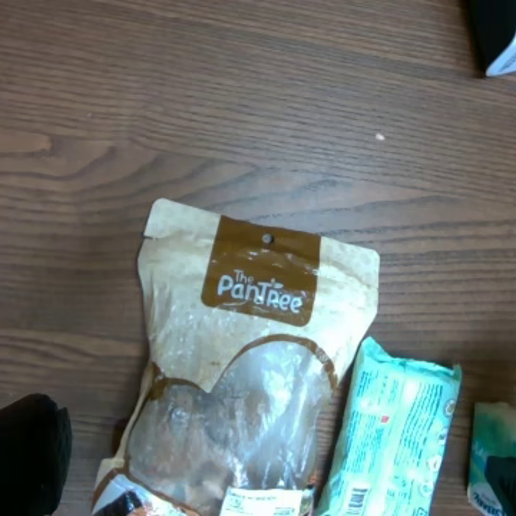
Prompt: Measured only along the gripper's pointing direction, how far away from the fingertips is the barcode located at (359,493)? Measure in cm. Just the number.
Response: 13.4

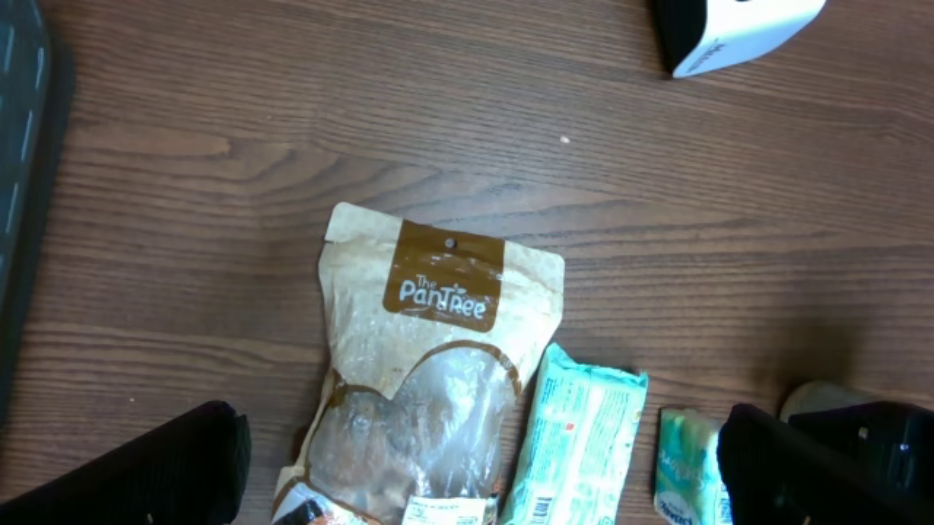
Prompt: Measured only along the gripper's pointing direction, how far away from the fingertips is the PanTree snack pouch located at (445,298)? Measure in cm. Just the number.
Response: 17.8

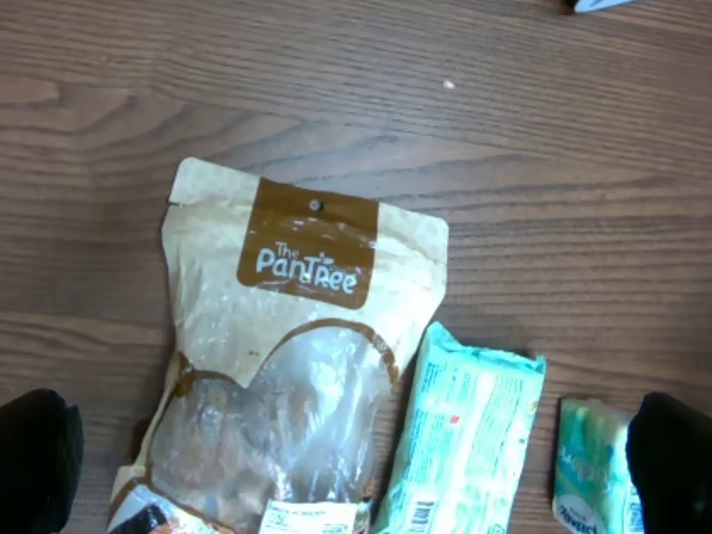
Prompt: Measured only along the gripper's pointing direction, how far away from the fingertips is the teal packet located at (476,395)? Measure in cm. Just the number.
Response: 16.2

